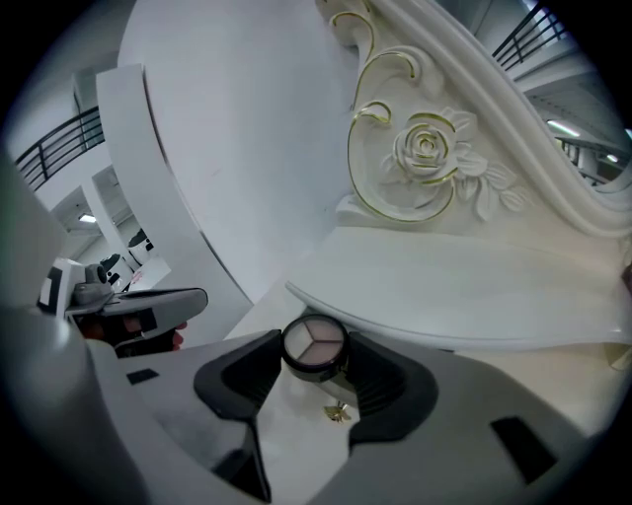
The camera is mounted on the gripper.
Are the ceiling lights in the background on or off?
They are on.
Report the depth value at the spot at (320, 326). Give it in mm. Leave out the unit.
101
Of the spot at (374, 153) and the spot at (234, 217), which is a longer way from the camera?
spot at (234, 217)
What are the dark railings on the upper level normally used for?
They keep people from falling over the edge.
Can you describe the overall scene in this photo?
A gripper with black fingertips is at work in front of a white vanity-like piece of furniture with a carved rose and gold trim. Behind it is a bright indoor space with white walls, dark railings on an upper level and ceiling lights. Another gripper-like device, with fingers visible near it, is on the left.
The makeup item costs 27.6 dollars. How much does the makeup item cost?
The makeup item costs 27.6 dollars.
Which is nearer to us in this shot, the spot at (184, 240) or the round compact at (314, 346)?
round compact at (314, 346)
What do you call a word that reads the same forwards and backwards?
A palindrome
